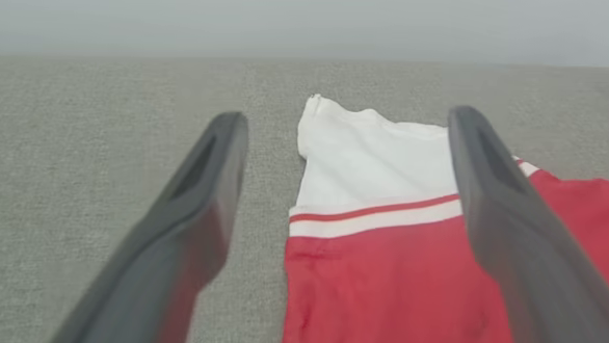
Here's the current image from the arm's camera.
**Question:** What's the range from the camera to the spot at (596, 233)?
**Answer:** In camera coordinates, the spot at (596, 233) has a depth of 0.292m.

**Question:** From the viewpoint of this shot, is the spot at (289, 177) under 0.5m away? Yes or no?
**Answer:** Yes.

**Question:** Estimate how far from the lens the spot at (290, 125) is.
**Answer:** From the viewpoint of this photo, the spot at (290, 125) is 0.367m away.

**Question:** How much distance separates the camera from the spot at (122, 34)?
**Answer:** The spot at (122, 34) appears at a camera distance of 0.591m.

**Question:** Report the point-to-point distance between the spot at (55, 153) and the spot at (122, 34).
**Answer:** Straight-line distance, the spot at (55, 153) to the spot at (122, 34): 0.303m.

